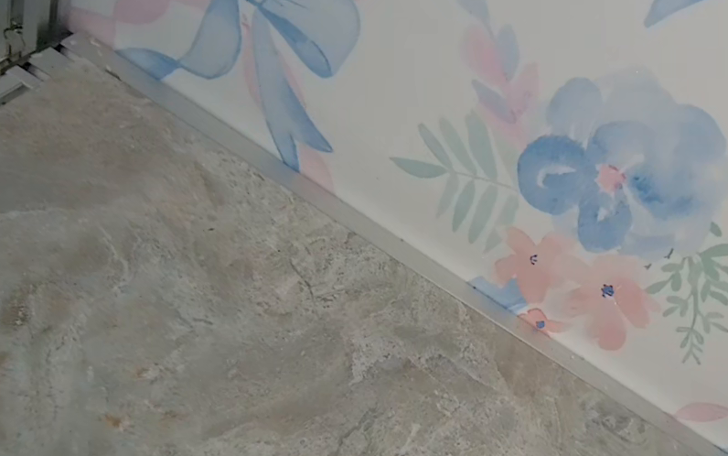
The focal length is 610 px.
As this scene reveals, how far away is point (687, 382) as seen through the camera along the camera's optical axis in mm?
499

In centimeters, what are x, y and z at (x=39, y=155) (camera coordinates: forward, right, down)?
(43.0, -17.9, -3.7)

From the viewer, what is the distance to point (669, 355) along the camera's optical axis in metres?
0.49

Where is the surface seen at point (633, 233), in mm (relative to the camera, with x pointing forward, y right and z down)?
(442, 208, 3)

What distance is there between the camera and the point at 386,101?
0.47 m

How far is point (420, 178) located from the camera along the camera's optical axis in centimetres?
49.0

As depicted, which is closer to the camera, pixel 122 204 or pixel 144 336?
pixel 144 336

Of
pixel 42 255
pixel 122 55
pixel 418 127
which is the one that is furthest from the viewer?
pixel 122 55

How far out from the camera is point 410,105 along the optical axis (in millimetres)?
461

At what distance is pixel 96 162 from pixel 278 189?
0.11 meters

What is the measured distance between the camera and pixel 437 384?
0.43 metres

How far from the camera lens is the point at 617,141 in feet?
1.35

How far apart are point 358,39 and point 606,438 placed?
33.9 centimetres

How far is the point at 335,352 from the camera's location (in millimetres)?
416

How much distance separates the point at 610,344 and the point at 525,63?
24.8cm

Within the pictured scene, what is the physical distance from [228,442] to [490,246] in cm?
24.4

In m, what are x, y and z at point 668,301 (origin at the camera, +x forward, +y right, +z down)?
(0.463, 0.251, 0.057)

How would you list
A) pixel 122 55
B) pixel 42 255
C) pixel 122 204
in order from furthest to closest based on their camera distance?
pixel 122 55 → pixel 122 204 → pixel 42 255

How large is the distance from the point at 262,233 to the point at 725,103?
323mm

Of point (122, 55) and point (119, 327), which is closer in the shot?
point (119, 327)

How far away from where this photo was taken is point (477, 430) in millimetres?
417

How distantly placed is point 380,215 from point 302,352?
15.1 cm

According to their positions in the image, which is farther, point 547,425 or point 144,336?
point 547,425
